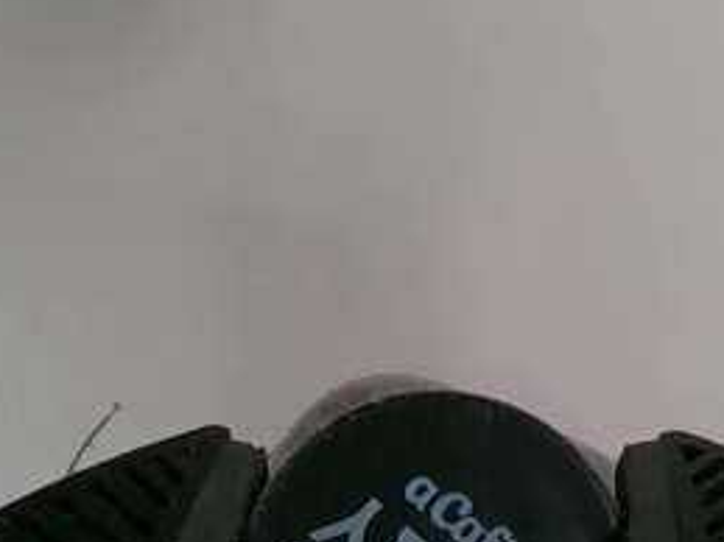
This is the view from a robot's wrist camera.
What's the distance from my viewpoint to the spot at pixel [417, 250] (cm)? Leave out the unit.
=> 30.3
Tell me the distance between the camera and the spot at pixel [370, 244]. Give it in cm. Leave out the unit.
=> 30.5
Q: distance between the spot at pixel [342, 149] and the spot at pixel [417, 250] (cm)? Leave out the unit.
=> 3.8
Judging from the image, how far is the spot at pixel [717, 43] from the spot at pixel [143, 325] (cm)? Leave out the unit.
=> 18.6
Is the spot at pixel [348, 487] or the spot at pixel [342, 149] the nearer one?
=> spot at pixel [348, 487]
